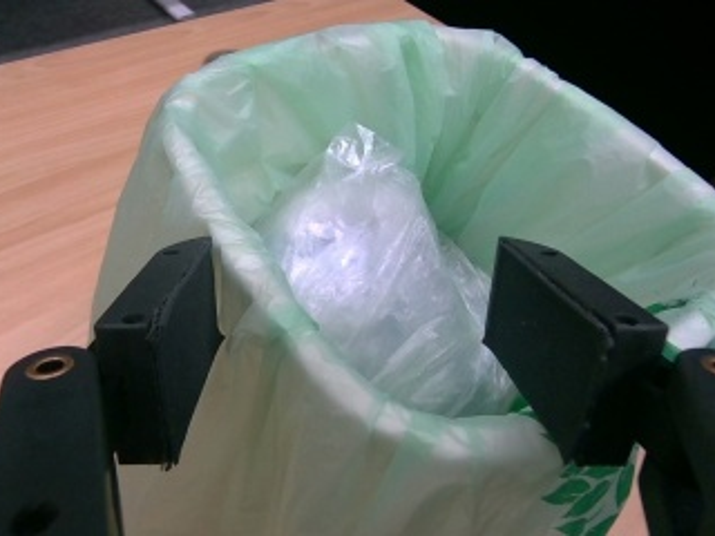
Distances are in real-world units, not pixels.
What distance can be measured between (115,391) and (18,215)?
0.273 metres

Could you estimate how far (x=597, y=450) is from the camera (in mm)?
76

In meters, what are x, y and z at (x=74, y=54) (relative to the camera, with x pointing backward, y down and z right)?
(-0.384, -0.179, -0.236)

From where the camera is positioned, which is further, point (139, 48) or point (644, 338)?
point (139, 48)

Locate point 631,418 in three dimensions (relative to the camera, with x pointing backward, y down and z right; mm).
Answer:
(-75, 22, 40)

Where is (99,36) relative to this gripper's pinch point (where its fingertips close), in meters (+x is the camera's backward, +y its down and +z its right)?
(-1.424, -0.773, -0.859)

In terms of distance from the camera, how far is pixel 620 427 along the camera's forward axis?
0.076 meters

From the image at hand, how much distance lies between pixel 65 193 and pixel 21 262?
0.189 feet

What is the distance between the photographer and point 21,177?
29.3 cm

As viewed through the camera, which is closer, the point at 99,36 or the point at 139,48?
the point at 139,48

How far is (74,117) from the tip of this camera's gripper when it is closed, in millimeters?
326

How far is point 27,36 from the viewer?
57.49 inches

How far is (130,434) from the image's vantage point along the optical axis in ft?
0.232

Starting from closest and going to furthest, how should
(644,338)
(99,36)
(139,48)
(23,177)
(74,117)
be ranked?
(644,338), (23,177), (74,117), (139,48), (99,36)

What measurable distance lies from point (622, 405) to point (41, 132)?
14.86 inches

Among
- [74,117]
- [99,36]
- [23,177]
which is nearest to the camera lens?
[23,177]

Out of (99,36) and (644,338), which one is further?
(99,36)

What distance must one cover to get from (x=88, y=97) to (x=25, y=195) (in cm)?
11.0

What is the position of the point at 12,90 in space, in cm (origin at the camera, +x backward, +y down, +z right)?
(-34.3, -13.5, -26.1)

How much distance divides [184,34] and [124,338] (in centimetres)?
45.0

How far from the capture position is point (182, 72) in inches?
15.58

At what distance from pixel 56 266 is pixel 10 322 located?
39mm

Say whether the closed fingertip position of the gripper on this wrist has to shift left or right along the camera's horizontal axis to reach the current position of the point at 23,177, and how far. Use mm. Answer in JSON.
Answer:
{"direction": "left", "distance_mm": 215}

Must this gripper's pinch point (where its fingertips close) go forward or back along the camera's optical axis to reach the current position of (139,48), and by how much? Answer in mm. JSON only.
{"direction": "forward", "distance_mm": 296}

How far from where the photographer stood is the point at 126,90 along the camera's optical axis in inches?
14.49

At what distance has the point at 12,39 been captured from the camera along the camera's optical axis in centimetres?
144.0

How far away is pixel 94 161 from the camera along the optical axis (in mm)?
315
